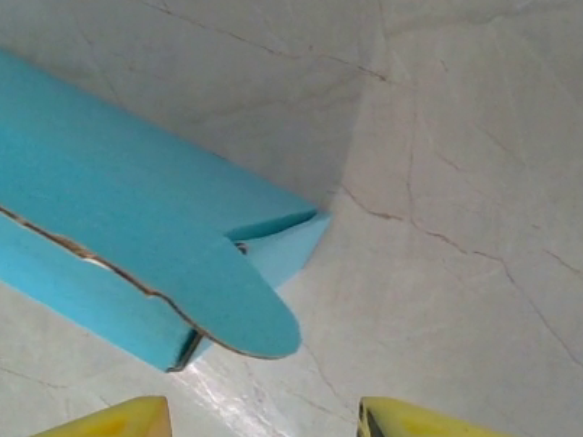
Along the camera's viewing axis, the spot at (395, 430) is 7.9 cm out.
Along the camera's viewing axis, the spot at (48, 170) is 11.6 cm out.
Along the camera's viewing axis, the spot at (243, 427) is 24.2 cm out.
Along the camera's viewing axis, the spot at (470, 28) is 21.8 cm out.
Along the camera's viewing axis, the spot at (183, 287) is 10.6 cm out.
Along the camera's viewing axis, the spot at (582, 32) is 21.0 cm out.
